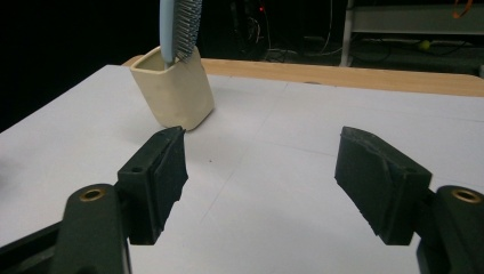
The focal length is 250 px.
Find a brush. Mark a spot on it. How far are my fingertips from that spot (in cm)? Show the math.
Where the fingertips would meet: at (261, 151), depth ≈ 11.2 cm
Brush: at (180, 11), depth ≈ 27.9 cm
Ahead = object depth − fingertip depth = 27.9 − 11.2 = 16.7 cm
Right of the fingertips ≈ -7.7 cm
Down from the fingertips ≈ -14.8 cm
Distance = √(ahead² + right² + down²) = √(16.7² + (-7.7)² + (-14.8)²) = 23.6 cm
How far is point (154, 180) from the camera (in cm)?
7.2
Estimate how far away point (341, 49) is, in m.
1.590
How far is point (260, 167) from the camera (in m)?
0.310
